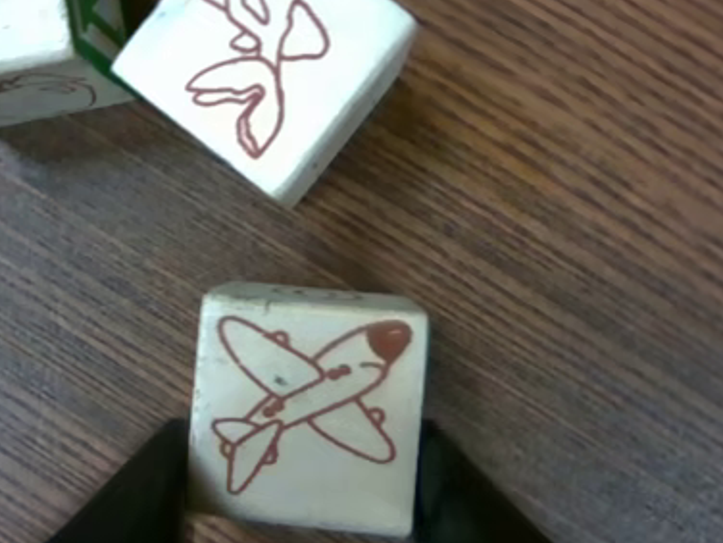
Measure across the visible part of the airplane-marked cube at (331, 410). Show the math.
Physical size ~ 3.0 cm
Edge pixels: (195, 398), (419, 418)
Size in pixels = sqrt((419 - 195)**2 + (418 - 398)**2) = 225 px
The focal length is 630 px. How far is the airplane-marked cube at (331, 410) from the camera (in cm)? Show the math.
Distance from the camera = focal length * physical size / size in pixels = 630 * 3.0 / 225 = 8.4 cm
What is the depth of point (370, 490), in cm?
8.2
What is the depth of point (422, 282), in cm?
11.2
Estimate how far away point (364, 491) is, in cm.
8.2
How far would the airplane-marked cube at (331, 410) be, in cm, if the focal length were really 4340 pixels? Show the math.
Distance from the camera = focal length * physical size / size in pixels = 4340 * 3.0 / 225 = 57.9 cm
